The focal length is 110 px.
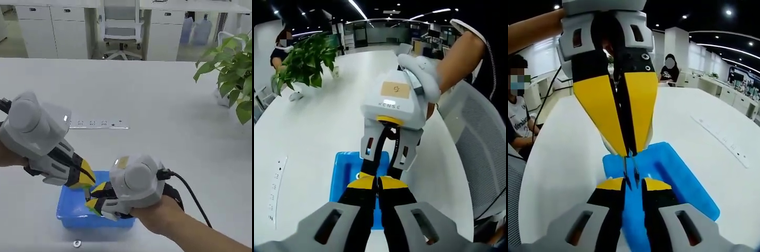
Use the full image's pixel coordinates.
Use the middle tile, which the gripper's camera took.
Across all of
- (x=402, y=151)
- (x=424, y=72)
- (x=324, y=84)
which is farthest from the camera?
(x=324, y=84)

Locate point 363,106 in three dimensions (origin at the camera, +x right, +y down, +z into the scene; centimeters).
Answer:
(-1.5, -1.8, 10.0)

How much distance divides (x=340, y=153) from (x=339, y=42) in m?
1.772

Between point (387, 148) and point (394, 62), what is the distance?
2.742 ft

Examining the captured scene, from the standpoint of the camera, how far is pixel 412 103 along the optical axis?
8.7 centimetres

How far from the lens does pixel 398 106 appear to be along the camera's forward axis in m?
0.089

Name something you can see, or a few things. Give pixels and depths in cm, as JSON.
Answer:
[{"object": "container", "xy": [343, 174], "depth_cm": 24.6}]

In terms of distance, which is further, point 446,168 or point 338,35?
point 338,35

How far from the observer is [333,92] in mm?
536

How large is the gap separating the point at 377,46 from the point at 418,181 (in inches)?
241.23

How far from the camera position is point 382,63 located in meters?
0.841

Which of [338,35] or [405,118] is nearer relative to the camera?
[405,118]

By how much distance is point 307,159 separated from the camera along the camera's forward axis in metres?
0.280

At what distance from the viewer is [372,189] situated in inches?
3.32

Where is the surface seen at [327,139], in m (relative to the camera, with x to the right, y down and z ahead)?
(-0.170, 0.044, 0.330)

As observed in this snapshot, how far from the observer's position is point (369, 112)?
102mm

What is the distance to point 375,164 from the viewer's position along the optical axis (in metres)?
0.156

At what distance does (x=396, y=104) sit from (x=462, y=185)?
0.974 ft
